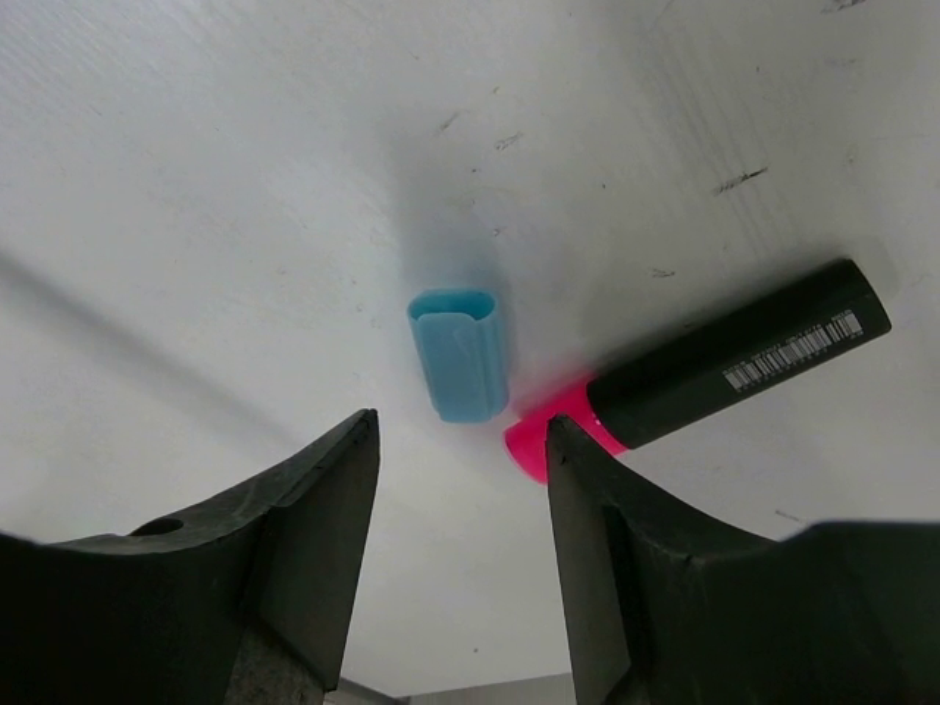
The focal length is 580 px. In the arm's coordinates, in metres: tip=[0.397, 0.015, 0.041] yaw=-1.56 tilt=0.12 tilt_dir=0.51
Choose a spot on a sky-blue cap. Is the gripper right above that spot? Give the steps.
Sky-blue cap: at (458, 331)
Going straight down, the gripper lands at: (463, 396)
Error right in the image ≈ -0.001 m
Error up in the image ≈ 0.022 m
Image right, in the arm's axes = (cos(yaw), sin(yaw)) = (cos(-1.56), sin(-1.56)) = (0.011, -1.000)
Image up, in the arm's axes = (-sin(yaw), cos(yaw)) = (1.000, 0.011)
Move = error right * image right + error up * image up = -0.001 * (0.011, -1.000) + 0.022 * (1.000, 0.011) = (0.022, 0.001) m
Target = tip + move = (0.397, 0.015) + (0.022, 0.001) = (0.419, 0.016) m
Distance to move = sqrt(0.022^2 + 0.001^2) = 0.022 m
Lined up (within 0.02 m)? 0.022 >= 0.02, so no
